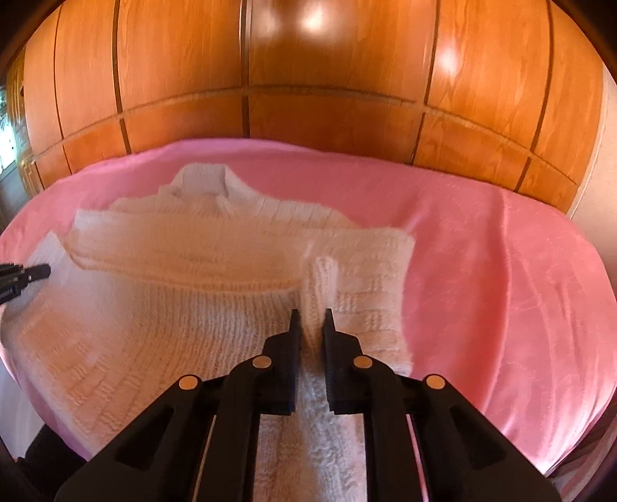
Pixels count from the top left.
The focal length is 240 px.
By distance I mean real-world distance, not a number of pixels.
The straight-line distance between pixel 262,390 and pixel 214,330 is 92 millimetres.
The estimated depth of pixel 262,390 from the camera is 68 millimetres.
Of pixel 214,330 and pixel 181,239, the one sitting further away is pixel 181,239.
